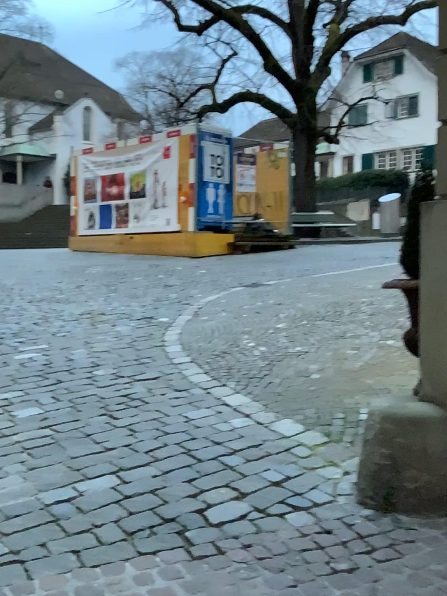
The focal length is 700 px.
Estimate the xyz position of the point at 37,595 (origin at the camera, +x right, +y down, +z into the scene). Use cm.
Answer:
(-62, 99, 235)

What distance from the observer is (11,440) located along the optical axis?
3.77 metres

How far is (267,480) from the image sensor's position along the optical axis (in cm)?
341

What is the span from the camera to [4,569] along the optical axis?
251 cm

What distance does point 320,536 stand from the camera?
285cm

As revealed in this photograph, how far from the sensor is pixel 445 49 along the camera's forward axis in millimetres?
3062

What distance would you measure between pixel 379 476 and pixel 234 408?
4.88 feet

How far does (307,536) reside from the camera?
9.35ft

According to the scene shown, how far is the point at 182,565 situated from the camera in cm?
259

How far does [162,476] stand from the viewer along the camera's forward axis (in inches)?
133

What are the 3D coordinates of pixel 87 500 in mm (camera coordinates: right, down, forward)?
(-601, 887, 3088)

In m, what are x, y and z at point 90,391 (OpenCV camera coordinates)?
(-0.90, 0.63, 4.72)

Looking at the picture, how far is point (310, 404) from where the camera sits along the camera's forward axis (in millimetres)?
4500
